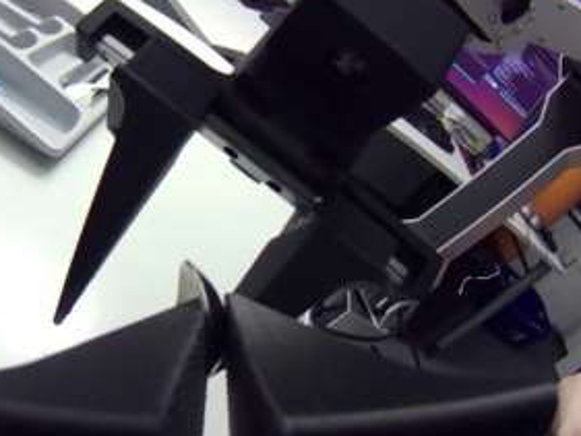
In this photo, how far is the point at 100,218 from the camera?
0.135 metres

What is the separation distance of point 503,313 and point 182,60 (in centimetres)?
272.9

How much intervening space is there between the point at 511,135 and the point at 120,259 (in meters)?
1.860

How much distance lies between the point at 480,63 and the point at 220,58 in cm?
126.0

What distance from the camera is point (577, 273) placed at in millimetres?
2930

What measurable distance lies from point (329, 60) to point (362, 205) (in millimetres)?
58

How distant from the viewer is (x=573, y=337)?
315.0 centimetres

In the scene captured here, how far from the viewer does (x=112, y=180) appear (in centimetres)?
13.5

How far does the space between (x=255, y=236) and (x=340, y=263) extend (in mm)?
449

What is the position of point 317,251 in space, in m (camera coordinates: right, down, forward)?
(0.009, 0.011, 0.155)

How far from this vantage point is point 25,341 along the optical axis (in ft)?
1.057

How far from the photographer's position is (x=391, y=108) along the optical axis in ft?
0.433

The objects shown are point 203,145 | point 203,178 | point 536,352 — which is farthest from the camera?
point 536,352

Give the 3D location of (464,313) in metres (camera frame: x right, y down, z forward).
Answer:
(0.759, 0.413, 1.910)

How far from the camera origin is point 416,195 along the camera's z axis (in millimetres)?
2227

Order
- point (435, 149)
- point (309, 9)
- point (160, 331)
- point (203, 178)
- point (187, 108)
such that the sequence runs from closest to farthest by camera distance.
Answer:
point (160, 331)
point (309, 9)
point (187, 108)
point (203, 178)
point (435, 149)

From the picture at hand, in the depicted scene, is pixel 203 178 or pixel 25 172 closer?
pixel 25 172

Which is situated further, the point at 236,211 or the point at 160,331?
the point at 236,211

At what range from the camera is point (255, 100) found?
152 millimetres

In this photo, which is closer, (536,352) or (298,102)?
(298,102)

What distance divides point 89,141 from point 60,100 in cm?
6.2

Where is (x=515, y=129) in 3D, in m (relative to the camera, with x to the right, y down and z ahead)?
(0.988, -0.362, 1.842)

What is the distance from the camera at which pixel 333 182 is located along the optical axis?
6.44 inches
